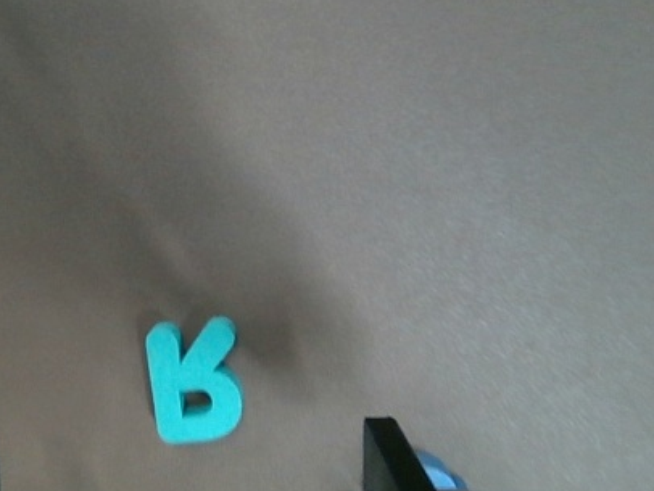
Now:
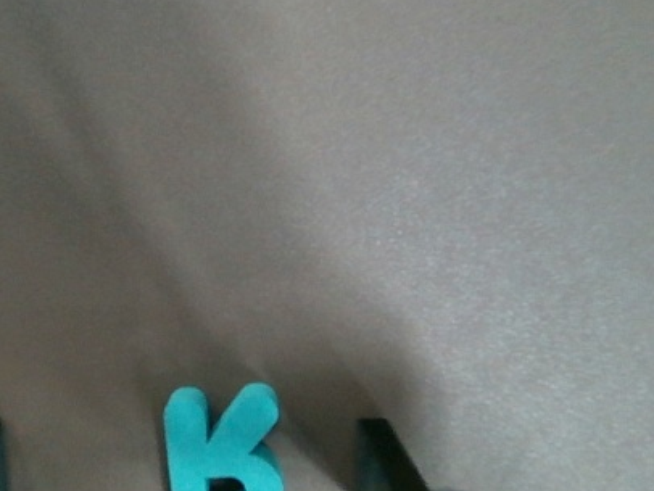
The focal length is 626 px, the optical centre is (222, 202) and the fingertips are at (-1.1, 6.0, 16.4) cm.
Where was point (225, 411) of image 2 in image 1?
[194, 340]
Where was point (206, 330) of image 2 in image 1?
[174, 271]
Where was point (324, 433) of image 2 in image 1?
[275, 352]
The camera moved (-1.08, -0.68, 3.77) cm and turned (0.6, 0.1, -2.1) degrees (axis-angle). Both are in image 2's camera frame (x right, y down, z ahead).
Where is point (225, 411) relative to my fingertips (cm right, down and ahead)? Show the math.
In image 1: (194, 340)
Lens distortion: small
Without the rotation = (194, 340) rotated by (-0.6, -0.1, 2.1) degrees = (188, 346)
Disparity in y = 346 - 411 = -65 px
Pixels from centre = 346 - 202 = 144 px
Depth = (focal length · move down - pixels from centre · move ahead) / disparity = (626 · (-0.68) - 144 · 3.77) / (-65) = (-425.68 - 542.88) / (-65) = -968.56 / (-65) = 14.9 cm
Right of the camera = (x - centre x) · depth / focal length = (225 - 222) · 14.9 / 626 = 0.1 cm
Down from the camera = (y - centre y) · depth / focal length = (411 - 202) · 14.9 / 626 = 5.0 cm
Offset = (right, down, depth) - fingertips = (0.1, 5.0, 14.9) - (-1.1, 6.0, 16.4) = (1.2, -1.0, -1.5) cm
Is that point where the fingertips would close? maybe
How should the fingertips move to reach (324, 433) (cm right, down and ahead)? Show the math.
In image 1: (275, 352)
Lens distortion: small
Without the rotation = (275, 352) rotated by (-0.6, -0.1, 2.1) degrees = (268, 361)
Disparity in y = 361 - 433 = -72 px
Pixels from centre = 361 - 202 = 159 px
Depth = (focal length · move down - pixels from centre · move ahead) / disparity = (626 · (-0.68) - 159 · 3.77) / (-72) = (-425.68 - 599.43) / (-72) = -1025.11 / (-72) = 14.2 cm
Right of the camera = (x - centre x) · depth / focal length = (324 - 222) · 14.2 / 626 = 2.3 cm
Down from the camera = (y - centre y) · depth / focal length = (433 - 202) · 14.2 / 626 = 5.2 cm
Offset = (right, down, depth) - fingertips = (2.3, 5.2, 14.2) - (-1.1, 6.0, 16.4) = (3.4, -0.8, -2.2) cm
Is that point where the fingertips would close? maybe
